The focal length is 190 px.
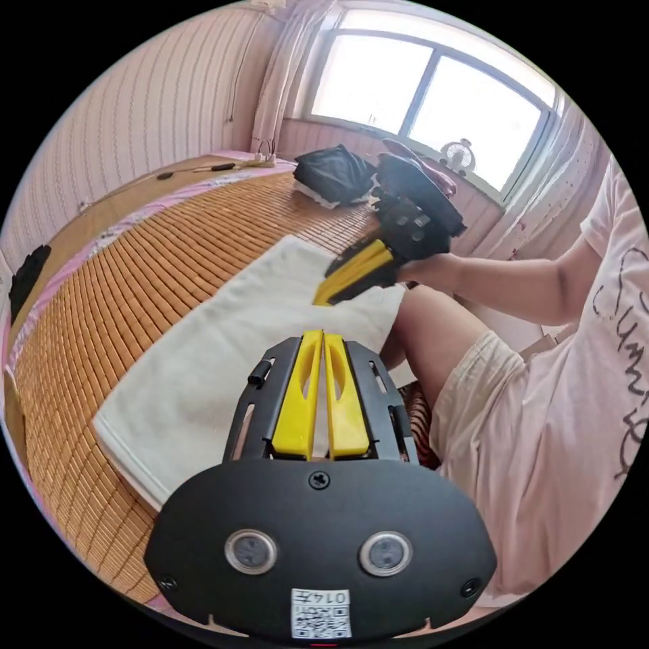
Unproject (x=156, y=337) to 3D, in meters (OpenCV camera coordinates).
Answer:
(-0.320, 0.010, 0.271)

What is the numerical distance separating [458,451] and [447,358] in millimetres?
173

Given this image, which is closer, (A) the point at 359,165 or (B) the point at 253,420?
(B) the point at 253,420

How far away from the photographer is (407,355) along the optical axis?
0.441m

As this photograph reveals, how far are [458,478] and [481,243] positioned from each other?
1.786m

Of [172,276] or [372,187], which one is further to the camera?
[372,187]

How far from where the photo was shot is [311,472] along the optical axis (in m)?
0.048

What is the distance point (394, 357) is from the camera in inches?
22.18

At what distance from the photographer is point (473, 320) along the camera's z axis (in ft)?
1.113

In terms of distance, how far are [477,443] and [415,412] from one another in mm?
152

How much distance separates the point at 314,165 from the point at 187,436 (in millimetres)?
881

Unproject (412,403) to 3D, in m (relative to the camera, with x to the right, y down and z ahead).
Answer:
(0.178, 0.152, 0.361)

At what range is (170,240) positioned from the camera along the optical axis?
41.1cm

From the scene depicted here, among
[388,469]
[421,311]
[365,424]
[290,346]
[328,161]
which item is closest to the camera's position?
[388,469]

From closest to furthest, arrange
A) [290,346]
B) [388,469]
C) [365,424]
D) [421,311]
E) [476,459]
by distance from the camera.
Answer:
[388,469] < [365,424] < [290,346] < [476,459] < [421,311]

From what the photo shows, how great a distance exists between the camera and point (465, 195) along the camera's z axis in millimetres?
1051

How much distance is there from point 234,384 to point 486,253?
1855 mm

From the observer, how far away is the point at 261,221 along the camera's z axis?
53.5 cm

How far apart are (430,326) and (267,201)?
71.6cm

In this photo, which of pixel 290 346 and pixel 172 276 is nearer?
pixel 290 346

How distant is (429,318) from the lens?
1.305 feet

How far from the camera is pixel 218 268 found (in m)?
0.398

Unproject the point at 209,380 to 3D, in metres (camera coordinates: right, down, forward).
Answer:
(-0.171, 0.070, 0.240)
